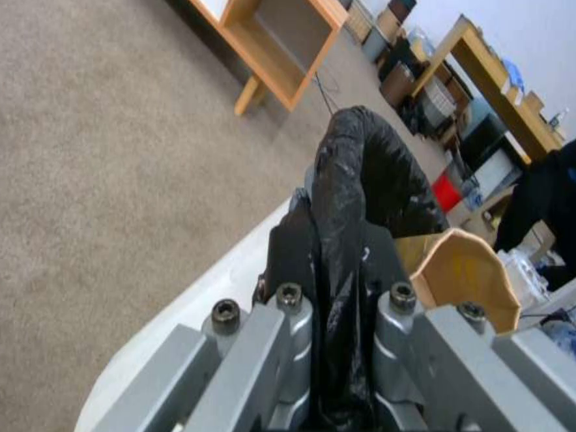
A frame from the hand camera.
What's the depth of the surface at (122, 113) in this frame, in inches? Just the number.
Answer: 31.3
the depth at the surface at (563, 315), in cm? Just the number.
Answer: 213.8
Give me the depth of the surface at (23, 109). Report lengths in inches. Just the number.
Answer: 25.1
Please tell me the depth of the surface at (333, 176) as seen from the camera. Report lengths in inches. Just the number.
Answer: 3.9
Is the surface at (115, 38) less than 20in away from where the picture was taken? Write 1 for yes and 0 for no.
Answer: 0
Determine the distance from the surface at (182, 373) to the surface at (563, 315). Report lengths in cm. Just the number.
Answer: 289.4
